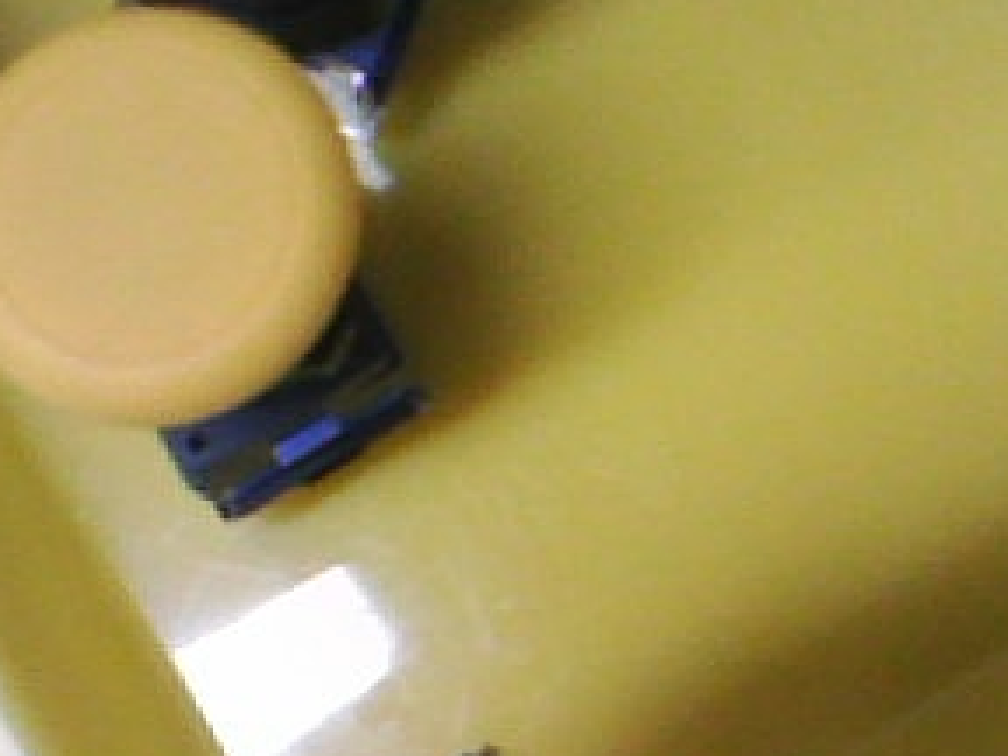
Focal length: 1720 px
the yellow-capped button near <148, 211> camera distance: 0.16 meters
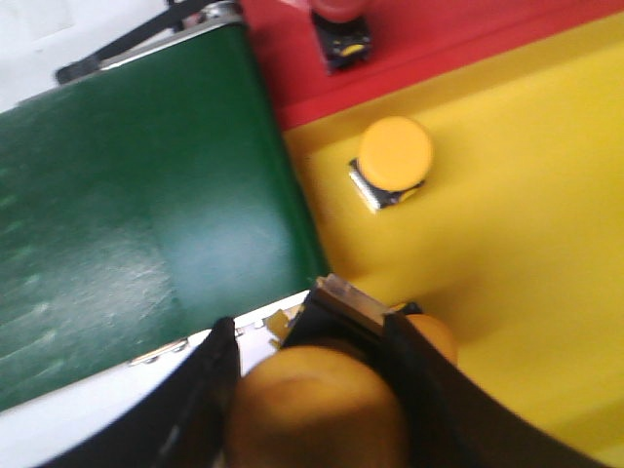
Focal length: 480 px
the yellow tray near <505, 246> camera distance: 0.31 meters
